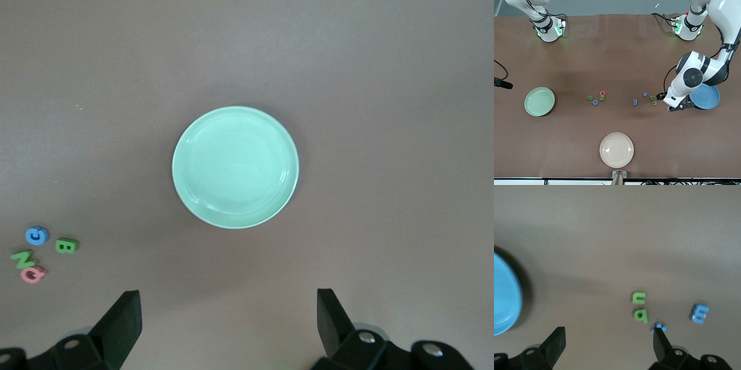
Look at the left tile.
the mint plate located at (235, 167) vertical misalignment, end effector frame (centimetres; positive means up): 5.3
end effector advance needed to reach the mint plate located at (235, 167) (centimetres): 33.3
